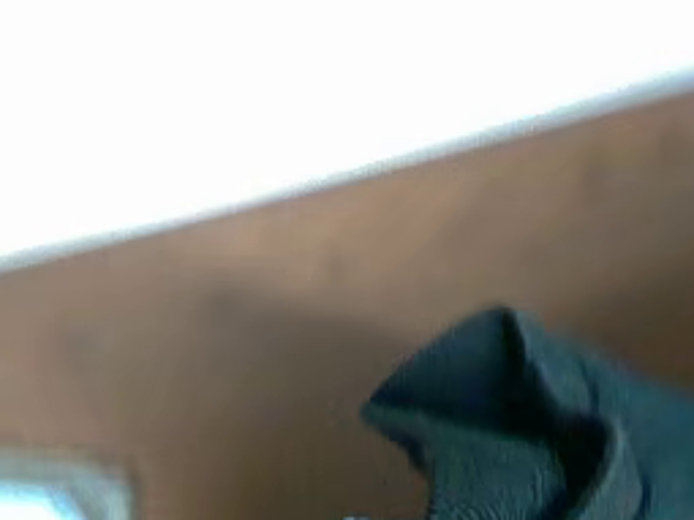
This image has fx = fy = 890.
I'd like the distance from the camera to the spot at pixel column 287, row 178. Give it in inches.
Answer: 29.1in
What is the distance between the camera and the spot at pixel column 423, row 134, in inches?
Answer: 30.0in
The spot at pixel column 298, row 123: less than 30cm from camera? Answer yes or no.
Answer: no
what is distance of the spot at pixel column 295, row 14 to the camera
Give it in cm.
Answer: 62.4cm
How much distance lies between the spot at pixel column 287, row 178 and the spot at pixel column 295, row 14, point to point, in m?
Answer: 0.154m
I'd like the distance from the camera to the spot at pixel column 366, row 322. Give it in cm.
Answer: 67.3cm
